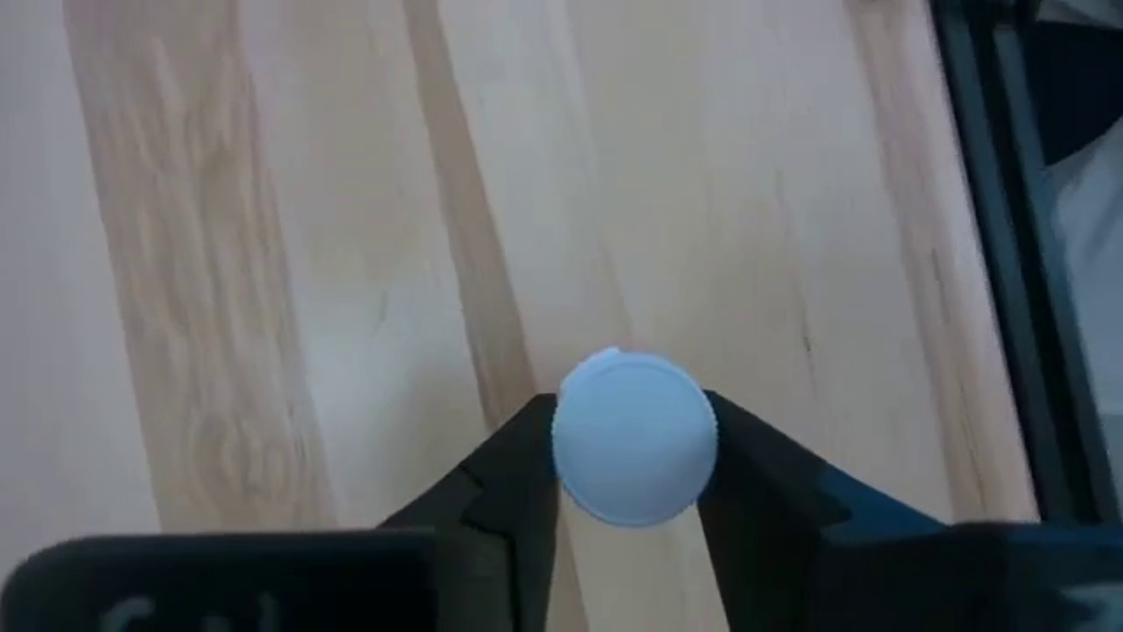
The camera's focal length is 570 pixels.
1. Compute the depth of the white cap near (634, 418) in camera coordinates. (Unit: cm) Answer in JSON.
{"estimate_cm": 8.8}
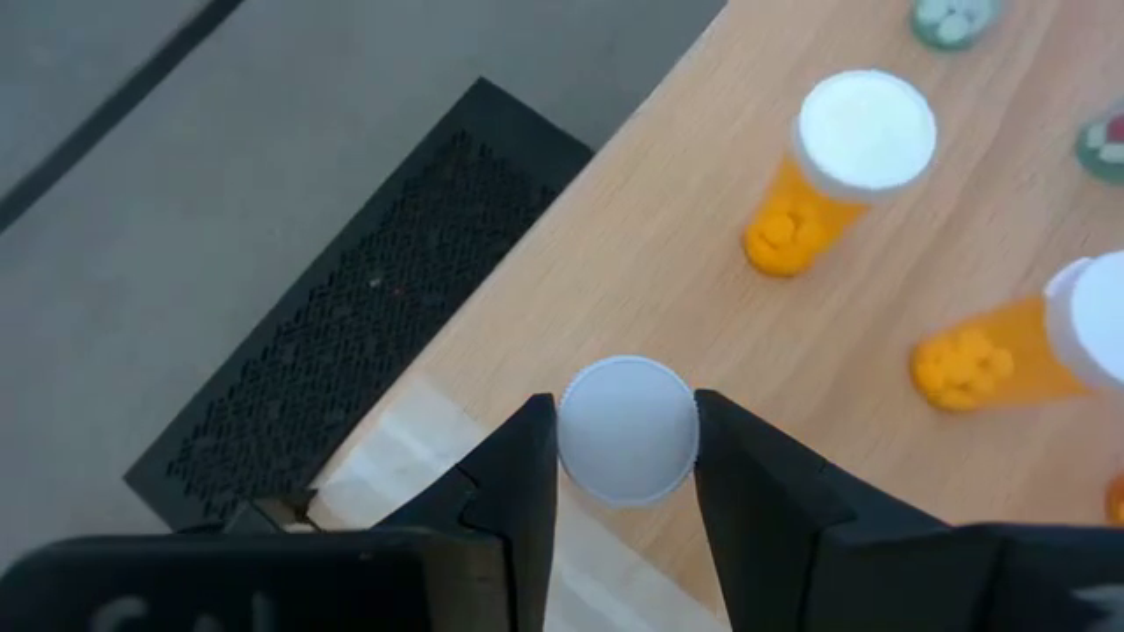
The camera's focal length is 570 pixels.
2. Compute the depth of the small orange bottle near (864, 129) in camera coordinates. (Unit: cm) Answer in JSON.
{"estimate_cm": 10.9}
